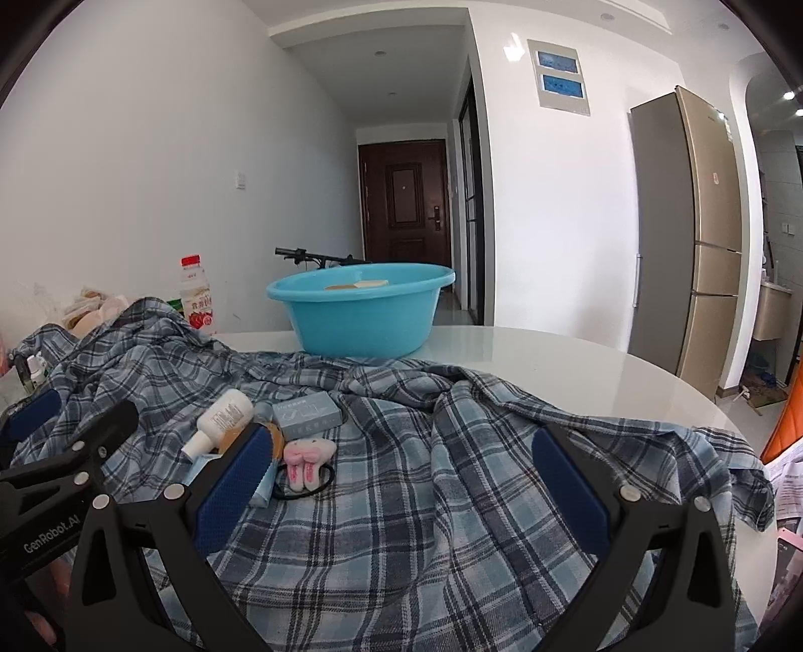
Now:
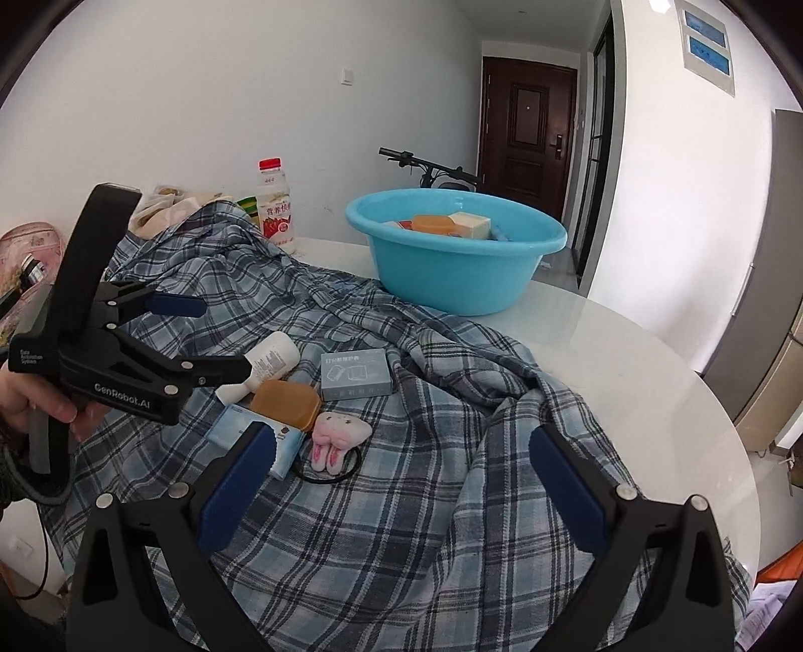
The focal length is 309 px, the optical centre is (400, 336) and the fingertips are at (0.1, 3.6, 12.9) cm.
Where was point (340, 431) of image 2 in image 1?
[310, 448]
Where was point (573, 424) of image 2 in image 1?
[503, 394]
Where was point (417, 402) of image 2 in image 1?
[368, 415]
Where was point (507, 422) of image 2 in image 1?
[447, 407]
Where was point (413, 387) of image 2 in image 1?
[360, 405]
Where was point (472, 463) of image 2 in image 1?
[431, 445]
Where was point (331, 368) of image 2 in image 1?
[285, 412]
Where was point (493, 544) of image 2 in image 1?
[480, 496]
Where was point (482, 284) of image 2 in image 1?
[395, 326]
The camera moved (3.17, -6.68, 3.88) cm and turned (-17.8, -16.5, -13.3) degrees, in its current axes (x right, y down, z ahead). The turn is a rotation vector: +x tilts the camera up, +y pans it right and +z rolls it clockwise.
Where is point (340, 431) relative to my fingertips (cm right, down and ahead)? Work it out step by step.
Same point in image 1: (310, 448)
Lens distortion: small
With the camera's turn undone = (310, 448) rotated by (17.8, 16.5, 13.3) degrees = (393, 334)
Shift in y = 334 - 431 = -97 px
Pixels from centre = 334 - 336 = -2 px
Depth = (focal length * move down - pixels from centre * move ahead) / shift = (309 * (-6.68) - (-2) * 3.88) / (-97) = (-2064.12 - (-7.76)) / (-97) = -2056.36 / (-97) = 21.2 cm
Right of the camera ~ -4.2 cm
Down from the camera ~ 6.8 cm
From the fingertips = (right, down, depth) - fingertips = (-4.2, 6.8, 21.2) - (0.1, 3.6, 12.9) = (-4.3, 3.2, 8.3) cm
Between the fingers? no
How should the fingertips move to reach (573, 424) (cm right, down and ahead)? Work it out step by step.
Same point in image 1: (503, 394)
Lens distortion: too large to triangulate
Depth by eye ~ 21.3 cm
Right of the camera ~ 14.0 cm
Down from the camera ~ 7.0 cm
From the fingertips = (right, down, depth) - fingertips = (14.0, 7.0, 21.3) - (0.1, 3.6, 12.9) = (13.9, 3.4, 8.4) cm
Between the fingers? no
